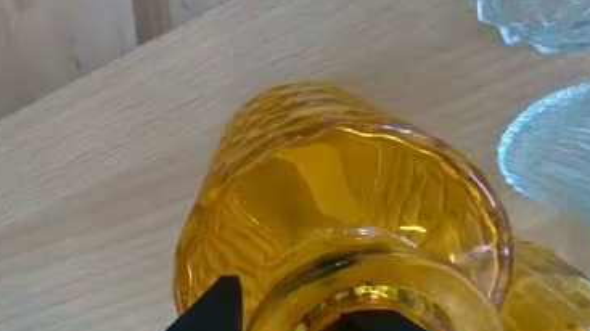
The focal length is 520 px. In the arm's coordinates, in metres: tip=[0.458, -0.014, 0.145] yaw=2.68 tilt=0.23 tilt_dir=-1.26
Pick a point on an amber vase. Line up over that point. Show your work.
Amber vase: pixel (341, 296)
Going straight down, the gripper lands at: (280, 295)
Error right in the picture ≈ 0.011 m
Error up in the picture ≈ 0.008 m
Picture right, in the arm's axes = (cos(yaw), sin(yaw)) = (cos(2.68), sin(2.68)) = (-0.895, 0.445)
Picture up, in the arm's axes = (-sin(yaw), cos(yaw)) = (-0.445, -0.895)
Move = error right × picture right + error up × picture up = 0.011 × (-0.895, 0.445) + 0.008 × (-0.445, -0.895) = (-0.013, -0.002) m
Goal = tip + move = (0.458, -0.014) + (-0.013, -0.002) = (0.445, -0.016) m
Distance to move = √((-0.013)² + (-0.002)²) = 0.013 m
Already lined up (within 0.02 m)? 0.013 < 0.02, so yes
